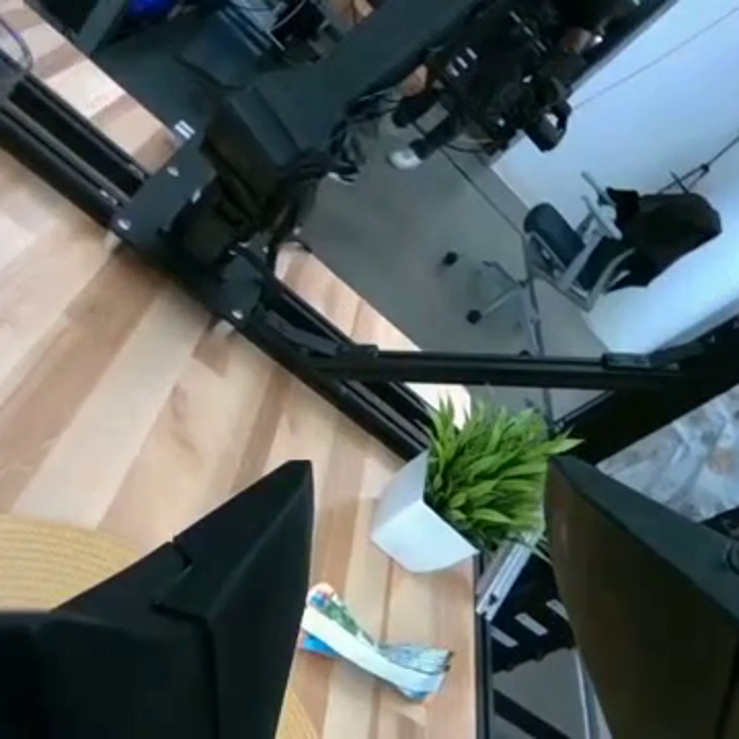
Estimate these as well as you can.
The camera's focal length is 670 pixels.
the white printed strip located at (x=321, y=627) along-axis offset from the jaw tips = 25 cm
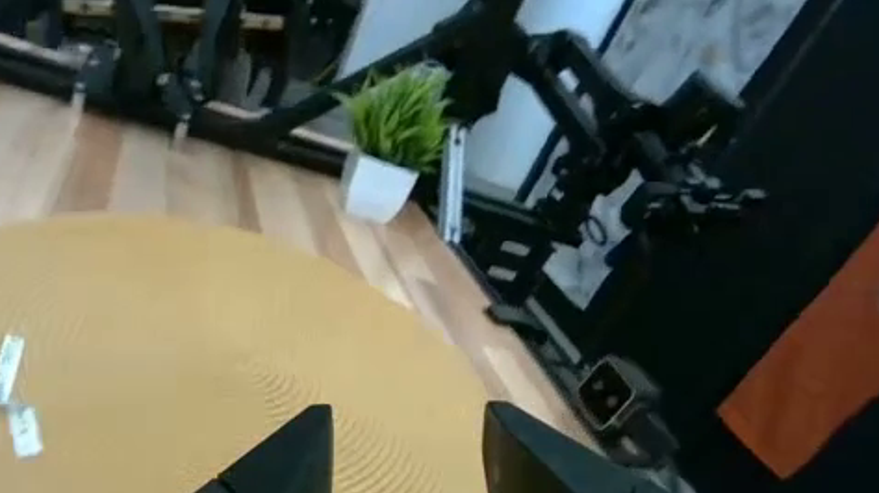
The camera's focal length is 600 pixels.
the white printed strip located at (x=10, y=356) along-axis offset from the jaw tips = 18 cm
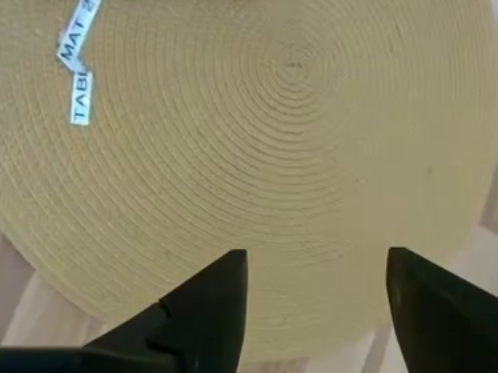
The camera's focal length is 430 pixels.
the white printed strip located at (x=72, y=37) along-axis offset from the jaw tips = 14 cm
